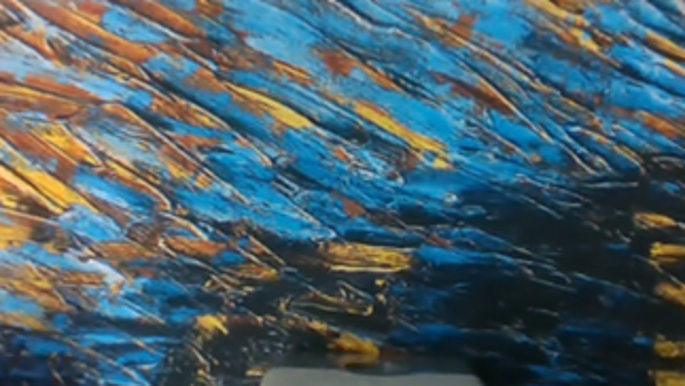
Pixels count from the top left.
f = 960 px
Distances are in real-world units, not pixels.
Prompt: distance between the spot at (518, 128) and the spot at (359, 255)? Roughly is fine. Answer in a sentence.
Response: A straight line from the spot at (518, 128) to the spot at (359, 255) would be 8 cm long.

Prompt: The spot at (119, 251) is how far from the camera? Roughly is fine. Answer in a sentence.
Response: From the lens, the spot at (119, 251) is about 36 cm away.

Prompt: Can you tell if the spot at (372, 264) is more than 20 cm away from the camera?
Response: yes

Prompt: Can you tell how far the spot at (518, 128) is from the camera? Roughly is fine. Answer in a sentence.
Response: The scene depth at the spot at (518, 128) is 36 cm.

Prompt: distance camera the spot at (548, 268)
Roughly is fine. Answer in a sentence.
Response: From the lens, the spot at (548, 268) is about 36 cm away.

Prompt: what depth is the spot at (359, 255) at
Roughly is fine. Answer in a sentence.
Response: From where the picture was taken, the spot at (359, 255) is about 36 cm away.

